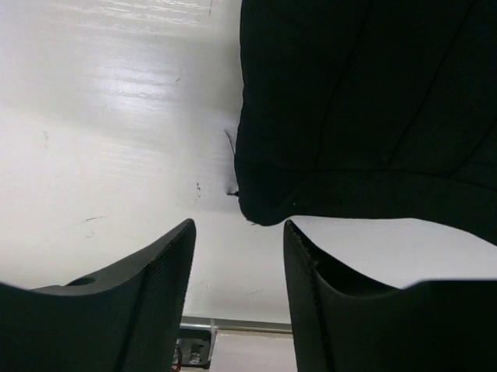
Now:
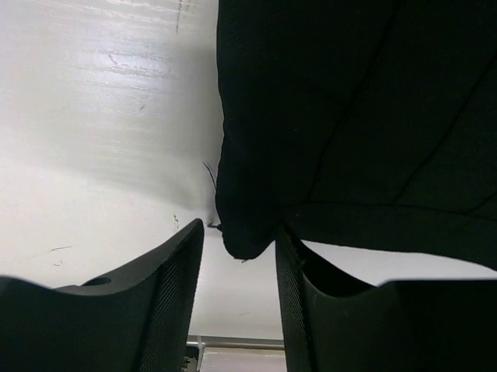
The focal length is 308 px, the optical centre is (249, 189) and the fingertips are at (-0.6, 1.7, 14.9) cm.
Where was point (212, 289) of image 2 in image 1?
[227, 263]
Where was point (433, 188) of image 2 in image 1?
[422, 150]
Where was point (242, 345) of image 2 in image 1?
[256, 329]
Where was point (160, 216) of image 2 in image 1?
[185, 183]
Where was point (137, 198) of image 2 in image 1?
[166, 165]
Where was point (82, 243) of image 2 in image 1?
[114, 213]
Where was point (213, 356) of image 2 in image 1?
[226, 339]
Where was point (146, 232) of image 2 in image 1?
[172, 201]
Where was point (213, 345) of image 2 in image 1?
[226, 328]
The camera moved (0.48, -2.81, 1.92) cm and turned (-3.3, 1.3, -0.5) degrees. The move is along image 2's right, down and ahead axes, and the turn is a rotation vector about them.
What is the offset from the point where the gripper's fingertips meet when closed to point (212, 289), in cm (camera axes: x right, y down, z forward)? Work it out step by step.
Match in image 1: (227, 263)
Lens distortion: small
Corrected for the turn = (227, 263) rotated by (3.3, -1.3, 0.5) degrees = (220, 244)
Parallax in y = 244 - 289 = -45 px
Pixels from centre = 244 - 189 = 55 px
Depth = (focal length * move down - pixels from centre * move ahead) / parallax = (308 * (-2.81) - 55 * 1.92) / (-45) = (-865.48 - 105.6) / (-45) = -971.08 / (-45) = 21.6 cm
Right of the camera = (x - centre x) * depth / focal length = (212 - 249) * 21.6 / 308 = -2.6 cm
Down from the camera = (y - centre y) * depth / focal length = (289 - 189) * 21.6 / 308 = 7.0 cm
Offset = (right, down, depth) - fingertips = (-2.6, 7.0, 21.6) - (-0.6, 1.7, 14.9) = (-2.0, 5.3, 6.7) cm
Between the fingers? no
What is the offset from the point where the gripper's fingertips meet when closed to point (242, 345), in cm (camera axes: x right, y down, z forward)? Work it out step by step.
Match in image 1: (256, 329)
Lens distortion: small
Corrected for the turn = (256, 329) rotated by (3.3, -1.3, 0.5) degrees = (248, 308)
Parallax in y = 308 - 345 = -37 px
Pixels from centre = 308 - 189 = 119 px
Depth = (focal length * move down - pixels from centre * move ahead) / parallax = (308 * (-2.81) - 119 * 1.92) / (-37) = (-865.48 - 228.48) / (-37) = -1093.96 / (-37) = 29.6 cm
Right of the camera ≈ -0.7 cm
Down from the camera ≈ 15.3 cm
Offset = (right, down, depth) - fingertips = (-0.7, 15.3, 29.6) - (-0.6, 1.7, 14.9) = (-0.1, 13.6, 14.7) cm
Between the fingers? no
